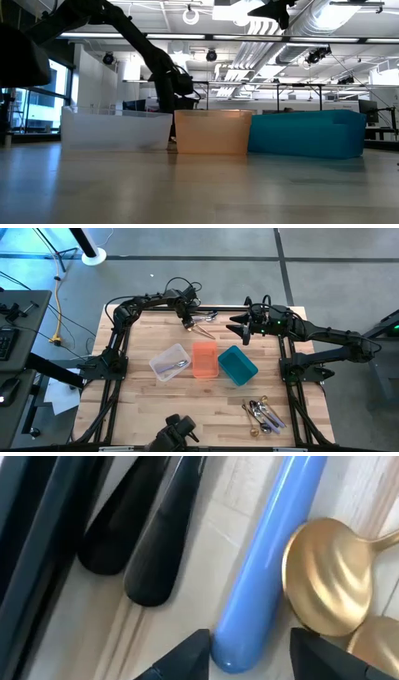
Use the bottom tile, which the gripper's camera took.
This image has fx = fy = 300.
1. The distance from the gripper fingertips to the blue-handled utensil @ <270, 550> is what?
The blue-handled utensil @ <270, 550> is located 3.5 centimeters from the end effector's fingertips.
